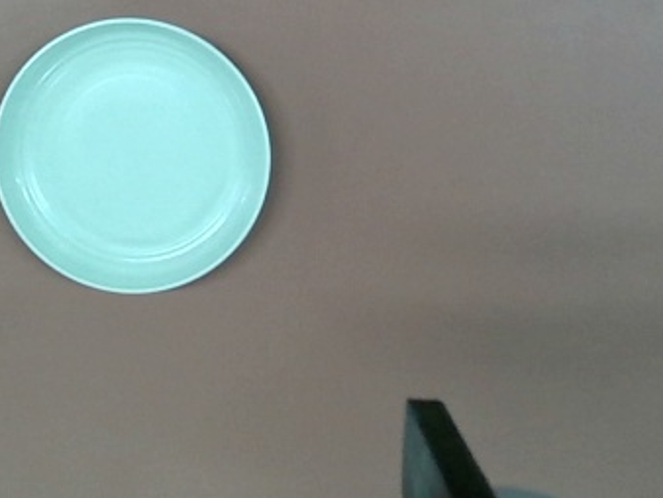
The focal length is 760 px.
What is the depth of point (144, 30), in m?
0.538
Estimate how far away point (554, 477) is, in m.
0.592
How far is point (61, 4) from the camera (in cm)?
55.5
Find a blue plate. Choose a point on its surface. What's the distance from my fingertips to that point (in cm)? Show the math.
Where the fingertips would meet: at (188, 416), depth ~ 16.4 cm
Blue plate: at (130, 132), depth ~ 56.2 cm
Ahead = object depth - fingertip depth = 56.2 - 16.4 = 39.8 cm
Right of the fingertips ~ -6.9 cm
Down from the fingertips ~ -6.6 cm
Straight-line distance = sqrt(ahead**2 + right**2 + down**2) = sqrt(39.8**2 + (-6.9)**2 + (-6.6)**2) = 40.9 cm
